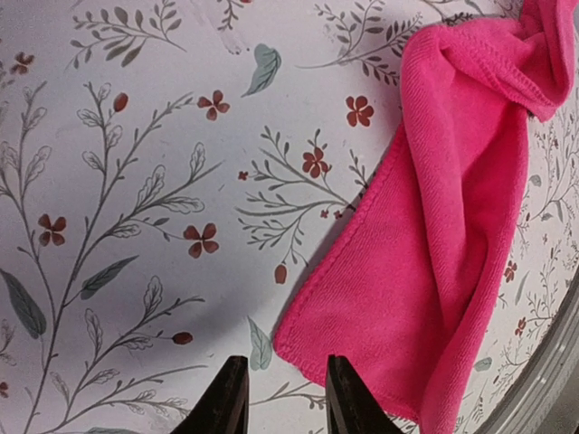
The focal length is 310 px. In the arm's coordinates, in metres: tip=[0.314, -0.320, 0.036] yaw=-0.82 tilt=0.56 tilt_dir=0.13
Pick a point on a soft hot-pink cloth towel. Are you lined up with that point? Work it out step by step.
Soft hot-pink cloth towel: pixel (399, 300)
Where the gripper would land: (261, 333)
Offset right in the picture ~ 0.070 m
Offset up in the picture ~ 0.007 m
Picture right, in the arm's axes = (cos(yaw), sin(yaw)) = (cos(-0.82), sin(-0.82)) = (0.682, -0.731)
Picture up, in the arm's axes = (-sin(yaw), cos(yaw)) = (0.731, 0.682)
Move = offset right * picture right + offset up * picture up = 0.070 * (0.682, -0.731) + 0.007 * (0.731, 0.682) = (0.053, -0.046) m
New position = tip + move = (0.314, -0.320) + (0.053, -0.046) = (0.367, -0.366) m
Distance to move = sqrt(0.053**2 + (-0.046)**2) = 0.070 m
Lined up (within 0.02 m)? 0.070 >= 0.02, so no
